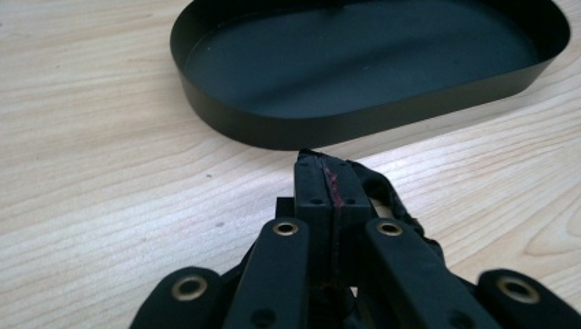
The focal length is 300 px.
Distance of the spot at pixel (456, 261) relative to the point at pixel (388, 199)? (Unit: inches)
around 1.8 inches
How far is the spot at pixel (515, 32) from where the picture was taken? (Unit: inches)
around 10.3 inches
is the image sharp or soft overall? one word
Soft
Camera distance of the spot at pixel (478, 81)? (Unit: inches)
around 7.2 inches
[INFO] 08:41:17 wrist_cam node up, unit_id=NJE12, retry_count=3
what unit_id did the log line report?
unit_id is NJE12
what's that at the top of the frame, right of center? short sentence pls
It's a dark, shallow tray with rounded ends.
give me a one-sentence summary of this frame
A black gripper with closed jaws points at a dark oval tray on a light wood-grain surface.
